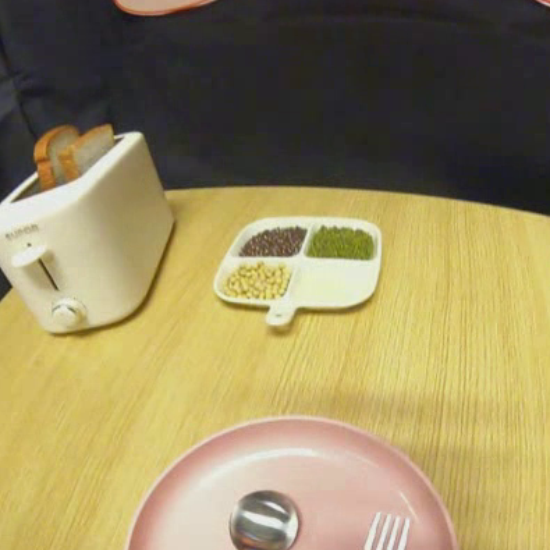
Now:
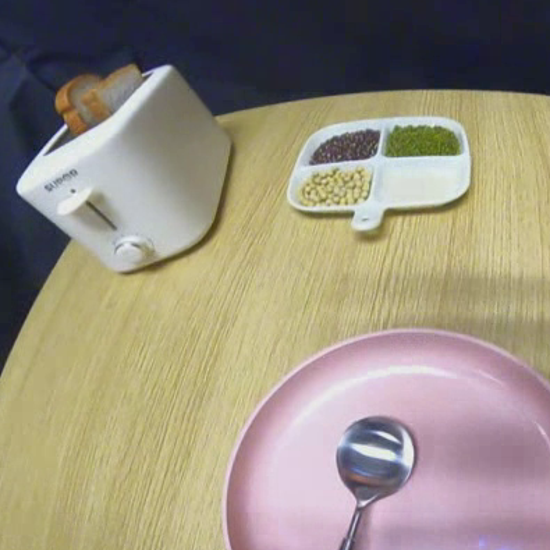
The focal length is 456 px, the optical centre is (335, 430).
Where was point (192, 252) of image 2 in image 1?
[121, 325]
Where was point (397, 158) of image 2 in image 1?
[317, 258]
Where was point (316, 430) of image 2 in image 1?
[214, 497]
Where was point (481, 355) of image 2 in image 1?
[365, 444]
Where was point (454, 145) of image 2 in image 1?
[369, 250]
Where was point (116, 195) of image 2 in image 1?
[65, 257]
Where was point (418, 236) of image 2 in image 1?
[322, 334]
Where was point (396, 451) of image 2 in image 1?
[283, 521]
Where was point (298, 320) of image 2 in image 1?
[207, 400]
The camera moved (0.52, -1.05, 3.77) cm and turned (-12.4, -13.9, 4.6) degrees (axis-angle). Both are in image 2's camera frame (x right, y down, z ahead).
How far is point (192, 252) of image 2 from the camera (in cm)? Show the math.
In image 1: (121, 325)
Lens distortion: too large to triangulate
Estimated depth ≈ 37.8 cm
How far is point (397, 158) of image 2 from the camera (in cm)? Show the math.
In image 1: (317, 258)
Lens distortion: too large to triangulate
Estimated depth ≈ 33.1 cm
